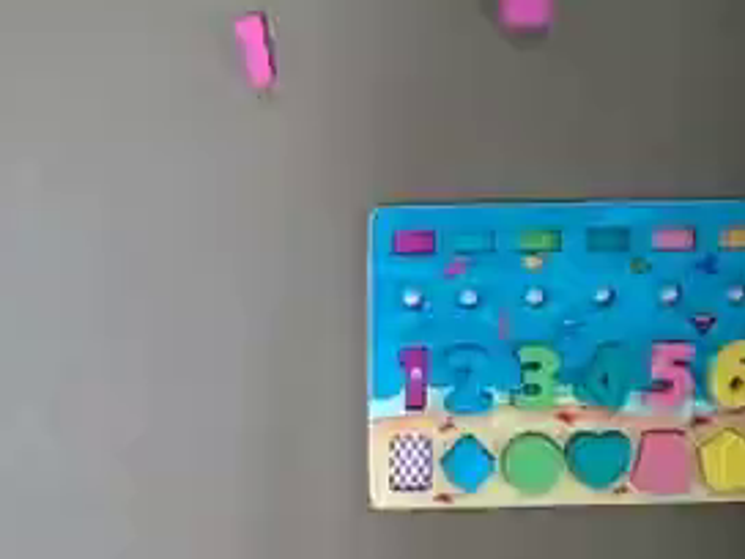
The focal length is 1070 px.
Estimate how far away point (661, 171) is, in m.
0.605
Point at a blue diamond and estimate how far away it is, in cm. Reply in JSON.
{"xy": [469, 461], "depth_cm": 63.0}
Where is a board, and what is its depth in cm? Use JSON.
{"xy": [598, 352], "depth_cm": 61.8}
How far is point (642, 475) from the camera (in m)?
0.633
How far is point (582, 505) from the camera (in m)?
0.639
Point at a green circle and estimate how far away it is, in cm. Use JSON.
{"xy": [529, 461], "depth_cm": 63.0}
